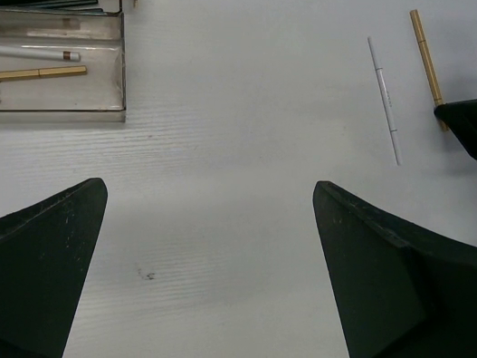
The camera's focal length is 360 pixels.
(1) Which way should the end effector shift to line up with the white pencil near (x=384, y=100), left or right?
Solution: right
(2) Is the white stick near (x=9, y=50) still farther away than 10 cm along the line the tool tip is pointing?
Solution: Yes
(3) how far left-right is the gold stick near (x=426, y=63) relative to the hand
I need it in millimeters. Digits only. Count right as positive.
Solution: +252
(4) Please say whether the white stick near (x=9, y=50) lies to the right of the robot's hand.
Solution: No
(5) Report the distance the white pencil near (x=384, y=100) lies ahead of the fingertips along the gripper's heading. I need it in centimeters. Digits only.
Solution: 21.9
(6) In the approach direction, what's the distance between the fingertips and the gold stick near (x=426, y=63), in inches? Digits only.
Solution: 10.5
